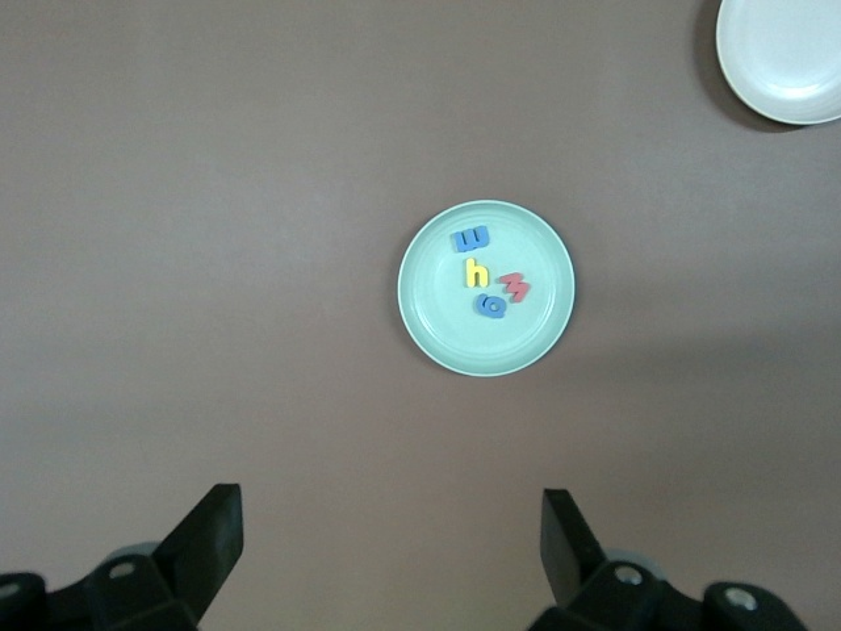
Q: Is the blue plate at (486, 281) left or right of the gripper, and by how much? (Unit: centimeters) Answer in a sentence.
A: Measured left/right from the fingertips, the blue plate at (486, 281) sits 8.2 cm to the right.
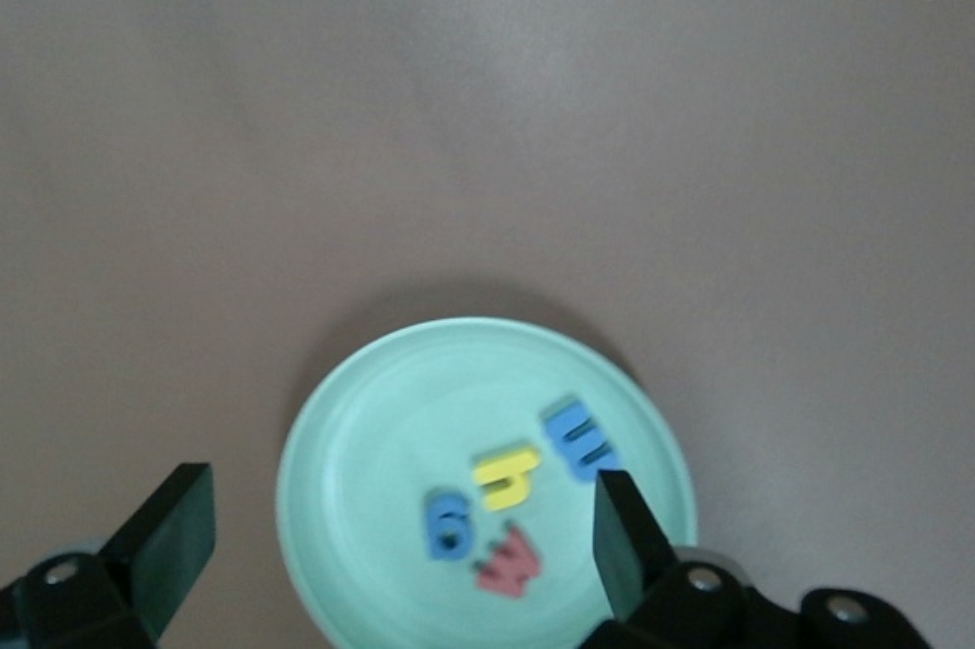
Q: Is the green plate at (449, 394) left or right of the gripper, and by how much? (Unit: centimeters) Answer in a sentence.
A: Measured left/right from the fingertips, the green plate at (449, 394) sits 1.2 cm to the right.
